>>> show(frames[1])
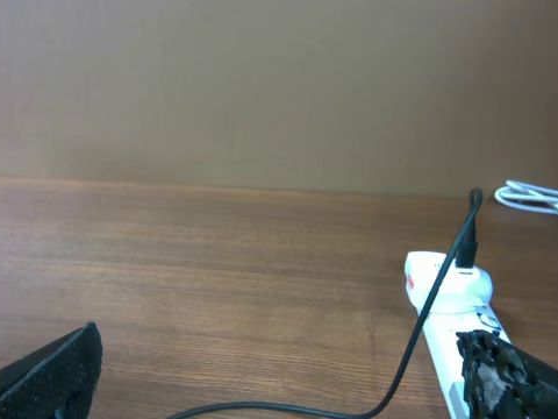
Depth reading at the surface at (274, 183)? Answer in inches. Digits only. 25.1
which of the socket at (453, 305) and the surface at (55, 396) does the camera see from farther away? socket at (453, 305)
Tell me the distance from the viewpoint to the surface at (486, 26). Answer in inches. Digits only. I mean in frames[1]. 19.9
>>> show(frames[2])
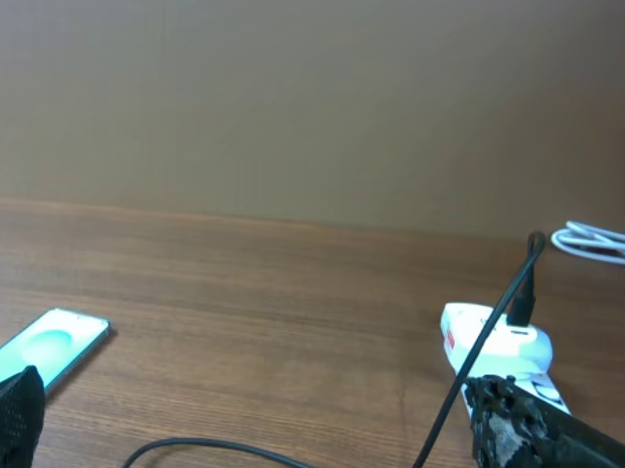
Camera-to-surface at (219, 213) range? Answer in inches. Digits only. 25.3
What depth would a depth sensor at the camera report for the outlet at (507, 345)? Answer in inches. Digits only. 13.4
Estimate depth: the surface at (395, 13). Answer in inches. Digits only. 20.8
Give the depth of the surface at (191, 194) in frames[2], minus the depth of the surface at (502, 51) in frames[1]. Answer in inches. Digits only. 4.4
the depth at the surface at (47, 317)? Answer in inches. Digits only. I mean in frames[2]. 15.0
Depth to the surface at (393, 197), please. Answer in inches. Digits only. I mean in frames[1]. 24.3
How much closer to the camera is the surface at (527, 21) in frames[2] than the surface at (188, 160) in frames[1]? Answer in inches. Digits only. 4.0
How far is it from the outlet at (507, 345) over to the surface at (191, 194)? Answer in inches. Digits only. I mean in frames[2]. 17.8
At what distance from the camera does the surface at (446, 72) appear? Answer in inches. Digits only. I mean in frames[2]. 21.9
